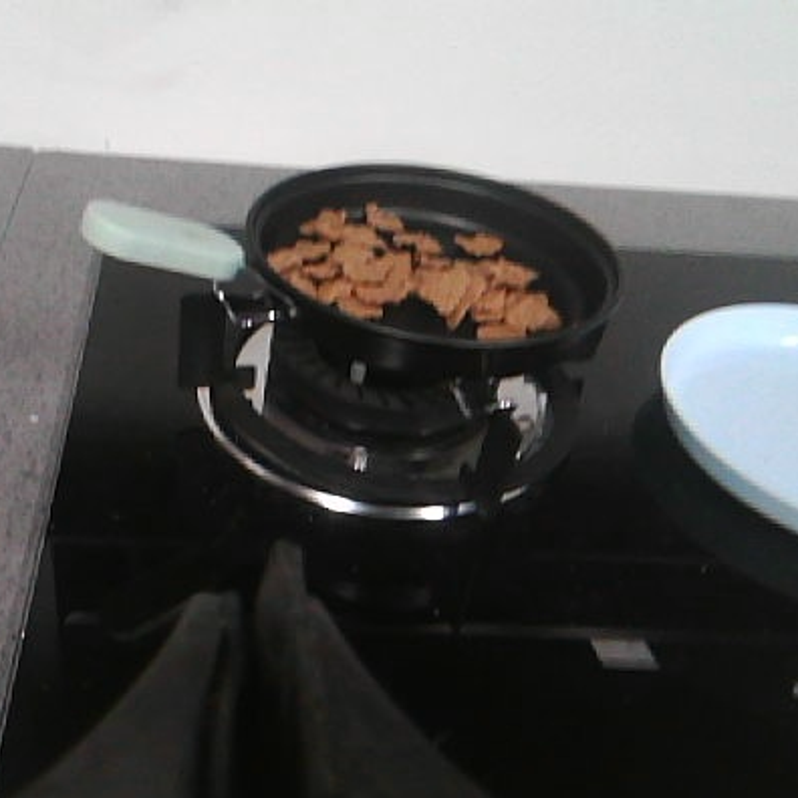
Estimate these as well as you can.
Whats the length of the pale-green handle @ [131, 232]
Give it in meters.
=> 0.062 meters
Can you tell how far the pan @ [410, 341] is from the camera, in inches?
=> 14.8 inches
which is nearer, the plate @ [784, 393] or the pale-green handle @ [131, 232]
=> the pale-green handle
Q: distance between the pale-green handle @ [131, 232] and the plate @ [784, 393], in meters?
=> 0.352 meters
